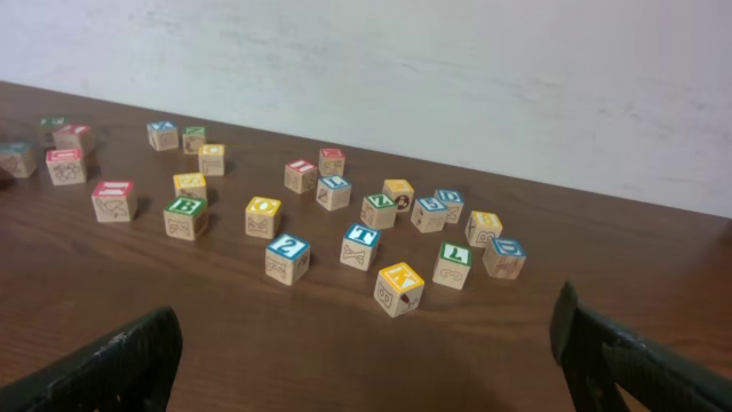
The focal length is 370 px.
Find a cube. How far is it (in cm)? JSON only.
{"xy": [359, 246], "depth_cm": 35.0}
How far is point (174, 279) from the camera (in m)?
0.32
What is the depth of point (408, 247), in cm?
40.4
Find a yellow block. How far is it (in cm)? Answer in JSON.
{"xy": [263, 206], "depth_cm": 37.7}
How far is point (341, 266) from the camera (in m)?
0.36
